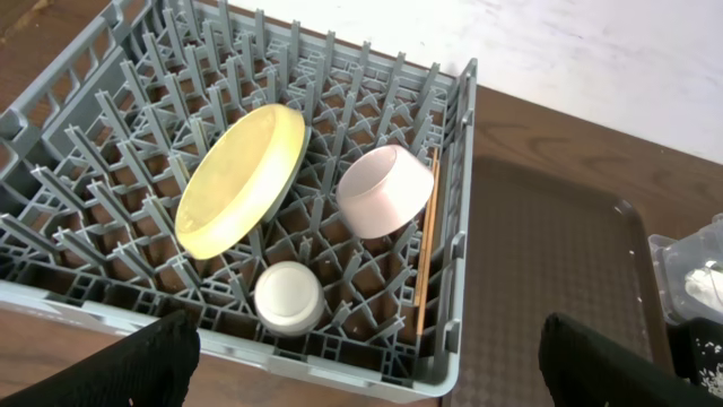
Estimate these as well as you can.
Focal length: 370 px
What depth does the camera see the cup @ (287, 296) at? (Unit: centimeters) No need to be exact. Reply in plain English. In this image, the depth of the cup @ (287, 296) is roughly 33 cm.
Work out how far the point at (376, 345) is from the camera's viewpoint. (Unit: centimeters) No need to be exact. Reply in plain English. The camera sees the point at (376, 345) at a depth of 41 cm.
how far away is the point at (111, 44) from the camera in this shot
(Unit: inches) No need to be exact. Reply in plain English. The depth of the point at (111, 44) is 18 in.
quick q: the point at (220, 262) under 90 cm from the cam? Yes
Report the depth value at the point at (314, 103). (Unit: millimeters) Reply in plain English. The estimated depth of the point at (314, 103) from the camera is 546 mm.
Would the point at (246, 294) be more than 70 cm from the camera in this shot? No
